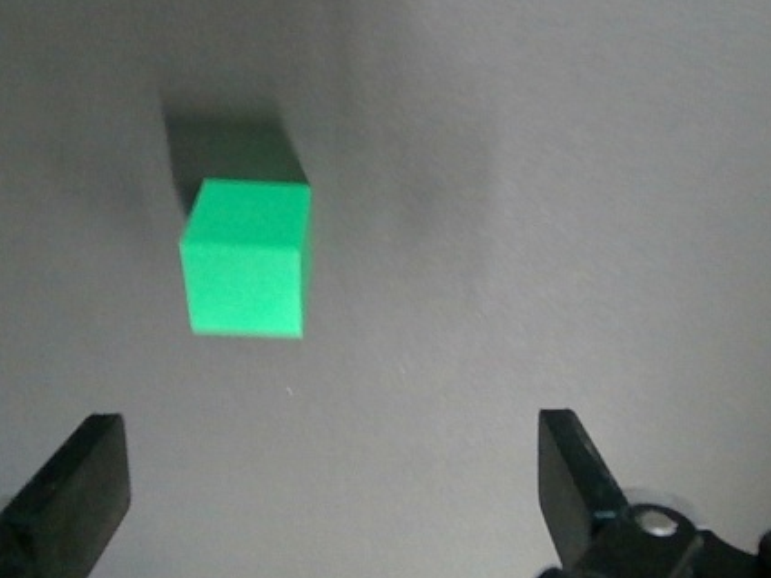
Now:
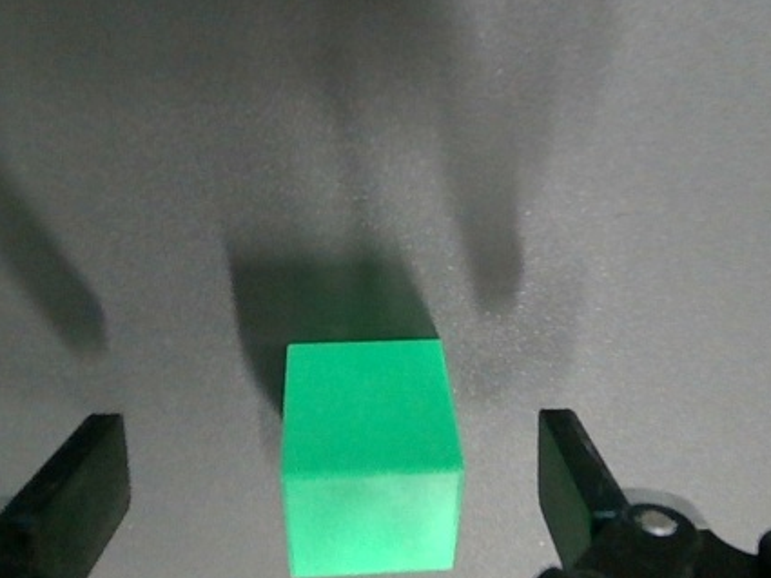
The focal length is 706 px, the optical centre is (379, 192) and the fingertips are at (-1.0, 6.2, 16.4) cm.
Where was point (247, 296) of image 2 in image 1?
[176, 141]
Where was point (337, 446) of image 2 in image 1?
[220, 232]
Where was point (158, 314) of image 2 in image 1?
[115, 149]
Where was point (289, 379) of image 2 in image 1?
[199, 198]
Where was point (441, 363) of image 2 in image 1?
[307, 197]
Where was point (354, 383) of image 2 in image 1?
[242, 203]
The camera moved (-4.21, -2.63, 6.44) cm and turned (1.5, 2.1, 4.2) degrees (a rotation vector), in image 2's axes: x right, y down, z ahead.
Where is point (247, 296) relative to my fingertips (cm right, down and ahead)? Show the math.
Match in image 1: (176, 141)
Lens distortion: small
Without the rotation = (176, 141) rotated by (-1.5, -2.1, -4.2) degrees = (145, 175)
Disparity in y = 175 - 296 = -121 px
Pixels from centre = 175 - 192 = -17 px
Depth = (focal length * move down - pixels from centre * move ahead) / disparity = (706 * (-2.63) - (-17) * 6.44) / (-121) = (-1856.78 - (-109.48)) / (-121) = -1747.3 / (-121) = 14.4 cm
Right of the camera = (x - centre x) * depth / focal length = (247 - 379) * 14.4 / 706 = -2.7 cm
Down from the camera = (y - centre y) * depth / focal length = (296 - 192) * 14.4 / 706 = 2.1 cm
From the fingertips = (right, down, depth) - fingertips = (-2.7, 2.1, 14.4) - (-1.0, 6.2, 16.4) = (-1.7, -4.1, -2.0) cm
Between the fingers? no
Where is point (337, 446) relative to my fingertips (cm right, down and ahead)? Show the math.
Match in image 1: (220, 232)
Lens distortion: small
Without the rotation = (220, 232) rotated by (-1.5, -2.1, -4.2) degrees = (196, 264)
Disparity in y = 264 - 446 = -182 px
Pixels from centre = 264 - 192 = 72 px
Depth = (focal length * move down - pixels from centre * move ahead) / disparity = (706 * (-2.63) - 72 * 6.44) / (-182) = (-1856.78 - 463.68) / (-182) = -2320.46 / (-182) = 12.7 cm
Right of the camera = (x - centre x) * depth / focal length = (337 - 379) * 12.7 / 706 = -0.8 cm
Down from the camera = (y - centre y) * depth / focal length = (446 - 192) * 12.7 / 706 = 4.6 cm
From the fingertips = (right, down, depth) - fingertips = (-0.8, 4.6, 12.7) - (-1.0, 6.2, 16.4) = (0.2, -1.6, -3.7) cm
Between the fingers? no
